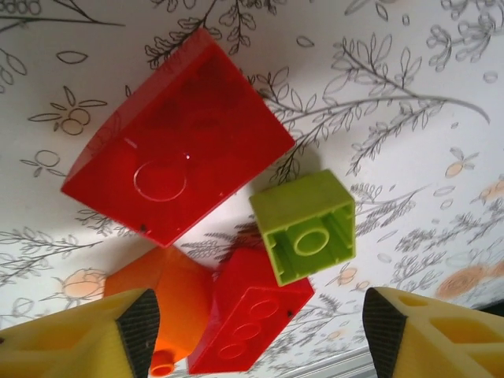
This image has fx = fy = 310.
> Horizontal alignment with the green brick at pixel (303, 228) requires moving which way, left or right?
Right.
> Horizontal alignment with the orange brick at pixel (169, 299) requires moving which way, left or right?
Left.
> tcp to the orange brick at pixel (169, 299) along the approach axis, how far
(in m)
0.012 meters.
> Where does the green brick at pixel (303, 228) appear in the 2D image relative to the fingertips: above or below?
Above.
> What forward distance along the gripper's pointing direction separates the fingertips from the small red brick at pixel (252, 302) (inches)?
0.7 inches.
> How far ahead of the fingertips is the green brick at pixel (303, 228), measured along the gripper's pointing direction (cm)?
1.8 centimeters.
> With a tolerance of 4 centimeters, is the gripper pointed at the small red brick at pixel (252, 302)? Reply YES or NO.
YES.
